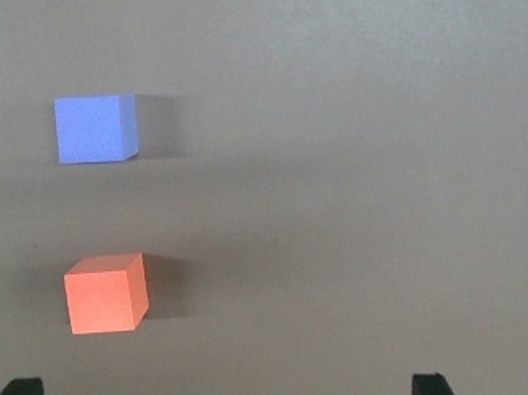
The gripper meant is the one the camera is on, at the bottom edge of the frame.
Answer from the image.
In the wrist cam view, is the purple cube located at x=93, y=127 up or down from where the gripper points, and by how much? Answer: up 0.042 m
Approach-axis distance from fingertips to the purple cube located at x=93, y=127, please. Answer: about 0.407 m
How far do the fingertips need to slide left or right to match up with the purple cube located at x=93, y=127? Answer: left 0.145 m
